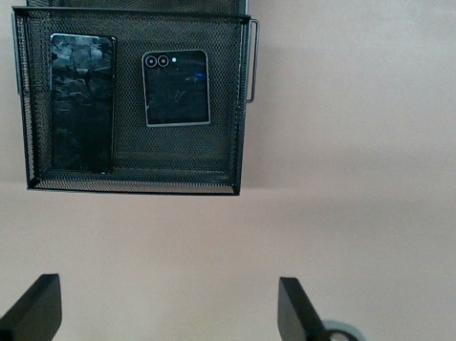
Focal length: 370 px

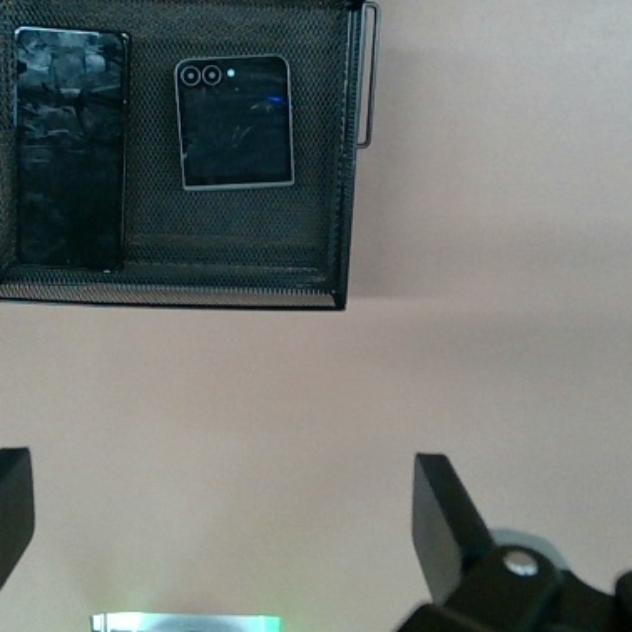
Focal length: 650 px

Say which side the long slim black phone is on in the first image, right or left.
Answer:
left
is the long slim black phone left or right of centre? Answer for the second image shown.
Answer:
left
